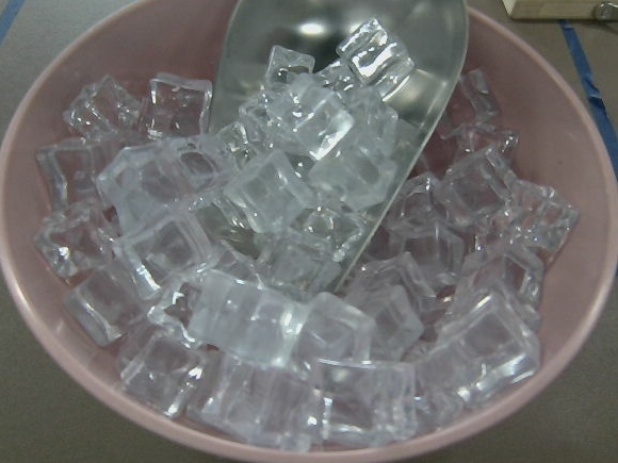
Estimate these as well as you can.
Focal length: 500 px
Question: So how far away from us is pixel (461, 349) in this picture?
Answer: 0.156 m

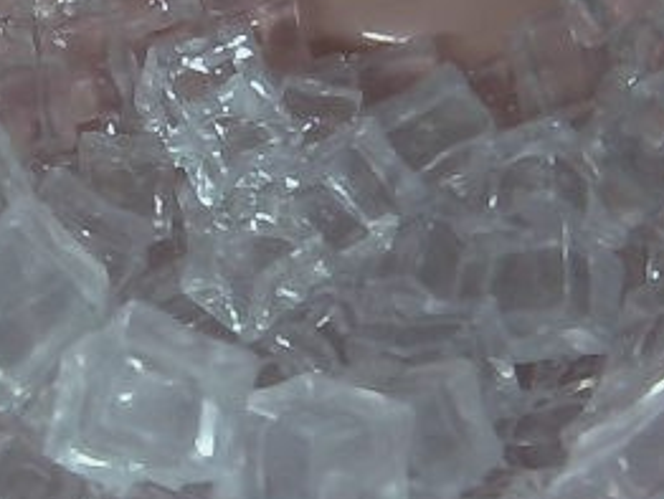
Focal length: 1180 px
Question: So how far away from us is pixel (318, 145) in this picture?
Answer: 0.233 m

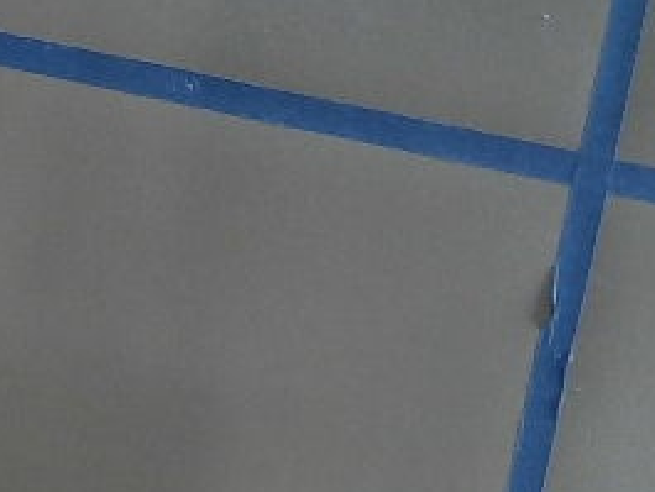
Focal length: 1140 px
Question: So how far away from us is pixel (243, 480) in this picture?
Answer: 0.325 m

